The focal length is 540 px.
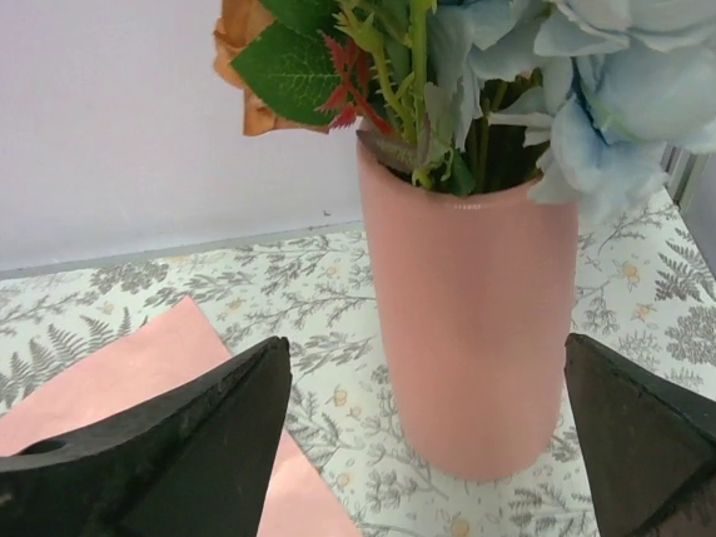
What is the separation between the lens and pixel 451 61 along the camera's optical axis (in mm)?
144

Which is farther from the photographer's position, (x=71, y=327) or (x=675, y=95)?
(x=71, y=327)

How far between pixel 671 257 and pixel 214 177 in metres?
0.433

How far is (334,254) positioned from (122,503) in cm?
47.4

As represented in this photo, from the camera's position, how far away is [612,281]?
0.465 metres

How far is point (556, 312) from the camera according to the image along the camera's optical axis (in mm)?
243

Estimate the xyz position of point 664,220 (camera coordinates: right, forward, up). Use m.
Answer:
(0.299, 0.495, 0.047)

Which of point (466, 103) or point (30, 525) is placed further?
point (466, 103)

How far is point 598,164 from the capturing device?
14.3 centimetres

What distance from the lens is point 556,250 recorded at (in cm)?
21.0

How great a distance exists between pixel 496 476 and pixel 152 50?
1.328 ft

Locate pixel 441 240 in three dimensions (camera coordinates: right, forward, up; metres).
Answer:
(0.031, 0.198, 0.010)

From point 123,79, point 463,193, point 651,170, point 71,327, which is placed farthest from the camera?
point 71,327

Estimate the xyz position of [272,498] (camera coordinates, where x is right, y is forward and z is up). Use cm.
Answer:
(-6.2, 40.8, -17.1)

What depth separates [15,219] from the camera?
0.569 meters

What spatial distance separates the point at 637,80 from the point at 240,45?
11.2 centimetres

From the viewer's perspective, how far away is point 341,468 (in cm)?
41.2

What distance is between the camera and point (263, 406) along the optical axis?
0.424ft

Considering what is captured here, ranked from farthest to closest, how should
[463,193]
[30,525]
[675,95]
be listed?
[463,193] > [675,95] > [30,525]

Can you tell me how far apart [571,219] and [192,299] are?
42.0 cm

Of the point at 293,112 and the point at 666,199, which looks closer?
the point at 293,112

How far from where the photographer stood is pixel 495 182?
7.43 inches

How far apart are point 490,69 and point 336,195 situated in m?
0.416
